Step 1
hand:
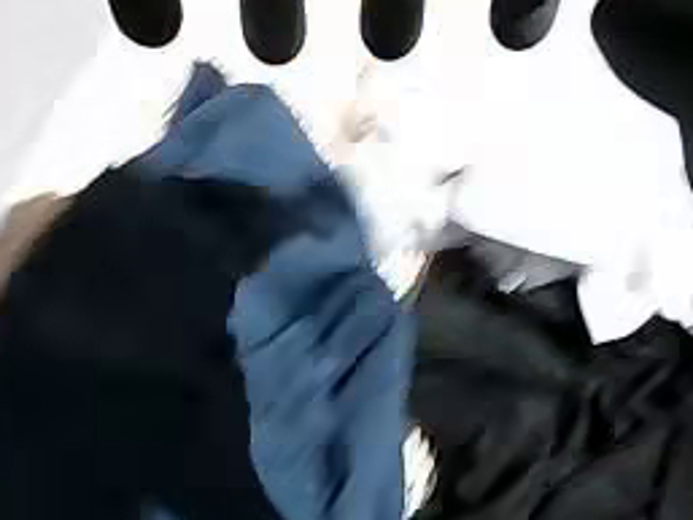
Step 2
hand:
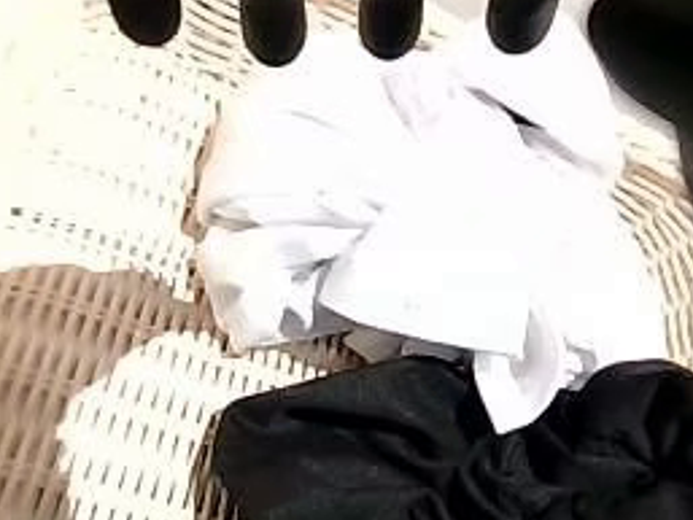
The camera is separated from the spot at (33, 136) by 280 mm.
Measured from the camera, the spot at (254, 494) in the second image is 253 mm away.
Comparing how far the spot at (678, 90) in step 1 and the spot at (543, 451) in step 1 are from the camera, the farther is the spot at (543, 451) in step 1.
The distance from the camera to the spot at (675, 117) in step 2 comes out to 64 mm.
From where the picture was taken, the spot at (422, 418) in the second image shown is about 274 mm away.
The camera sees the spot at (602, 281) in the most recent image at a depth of 330 mm.
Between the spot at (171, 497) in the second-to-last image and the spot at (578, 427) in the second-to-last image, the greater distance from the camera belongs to the spot at (578, 427) in the second-to-last image.
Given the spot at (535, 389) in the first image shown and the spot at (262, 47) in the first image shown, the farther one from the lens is the spot at (535, 389) in the first image shown.
